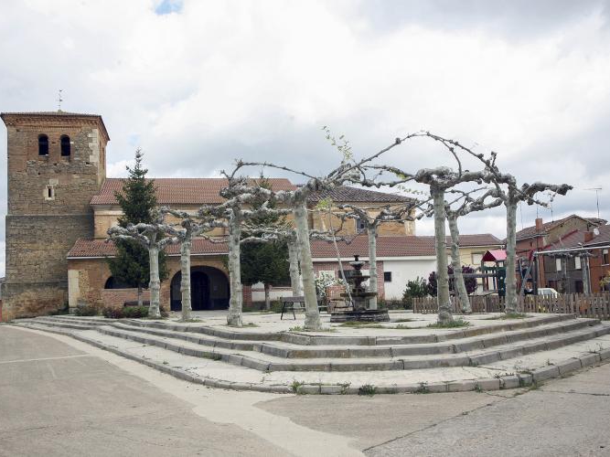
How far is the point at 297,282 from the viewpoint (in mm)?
23674

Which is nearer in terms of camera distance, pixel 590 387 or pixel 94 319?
pixel 590 387

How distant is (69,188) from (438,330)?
111 feet

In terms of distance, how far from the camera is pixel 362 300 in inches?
633

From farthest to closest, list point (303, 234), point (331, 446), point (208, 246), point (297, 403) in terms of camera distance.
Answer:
point (208, 246)
point (303, 234)
point (297, 403)
point (331, 446)

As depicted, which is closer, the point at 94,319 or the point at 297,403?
the point at 297,403

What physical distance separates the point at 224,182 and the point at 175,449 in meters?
40.1

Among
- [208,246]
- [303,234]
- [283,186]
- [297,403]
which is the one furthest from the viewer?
[283,186]

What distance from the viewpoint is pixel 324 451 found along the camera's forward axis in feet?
18.2

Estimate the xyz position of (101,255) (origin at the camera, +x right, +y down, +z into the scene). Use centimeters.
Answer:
(-1217, 162, 3392)

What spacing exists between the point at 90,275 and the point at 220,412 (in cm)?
2916

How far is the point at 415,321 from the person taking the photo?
1592 centimetres

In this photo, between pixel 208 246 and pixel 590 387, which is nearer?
pixel 590 387

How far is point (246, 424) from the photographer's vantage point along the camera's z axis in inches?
262

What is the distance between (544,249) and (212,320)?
3629 centimetres

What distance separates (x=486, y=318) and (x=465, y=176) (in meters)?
3.92

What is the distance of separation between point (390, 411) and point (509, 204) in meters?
10.8

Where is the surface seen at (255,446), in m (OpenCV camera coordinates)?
(-0.49, 2.18, 5.70)

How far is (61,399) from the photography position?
844 centimetres

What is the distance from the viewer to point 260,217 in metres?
30.1

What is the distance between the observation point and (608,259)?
141 ft

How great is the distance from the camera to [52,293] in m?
37.6

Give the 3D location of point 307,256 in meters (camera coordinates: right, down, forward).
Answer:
(0.06, 0.64, 13.05)
